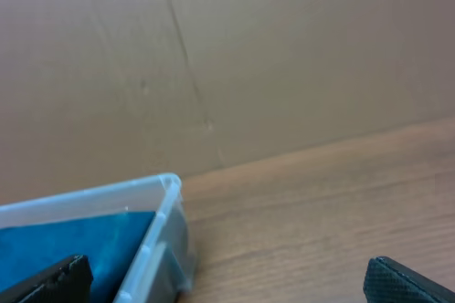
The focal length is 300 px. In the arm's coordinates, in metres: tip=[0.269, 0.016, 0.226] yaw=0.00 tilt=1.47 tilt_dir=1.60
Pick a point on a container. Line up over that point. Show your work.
Container: pixel (160, 274)
Spot straight below the gripper: below the image
Offset right in the image: about -0.130 m
Offset up in the image: about 0.158 m
Image right, in the arm's axes = (cos(yaw), sin(yaw)) = (cos(0.00), sin(0.00)) = (1.000, 0.000)
Image up, in the arm's axes = (-sin(yaw), cos(yaw)) = (0.000, 1.000)
Move = offset right * image right + offset up * image up = -0.130 * (1.000, 0.000) + 0.158 * (0.000, 1.000) = (-0.130, 0.158) m
Target = tip + move = (0.269, 0.016) + (-0.130, 0.158) = (0.139, 0.174) m
Distance to move = sqrt((-0.130)^2 + 0.158^2) = 0.205 m
Lined up before moving (within 0.02 m)? 0.205 >= 0.02, so no
